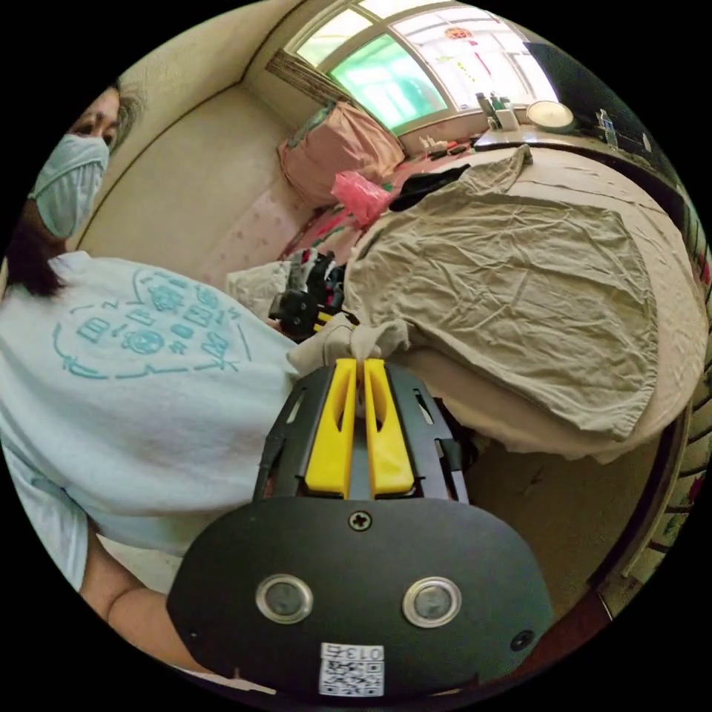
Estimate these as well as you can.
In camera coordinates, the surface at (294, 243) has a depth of 2.05 m.
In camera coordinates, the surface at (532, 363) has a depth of 0.27 m.
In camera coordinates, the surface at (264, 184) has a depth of 1.72 m.
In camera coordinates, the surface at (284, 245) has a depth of 2.21 m.
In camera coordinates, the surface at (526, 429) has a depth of 0.25 m.
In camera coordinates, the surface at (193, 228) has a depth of 1.52 m.
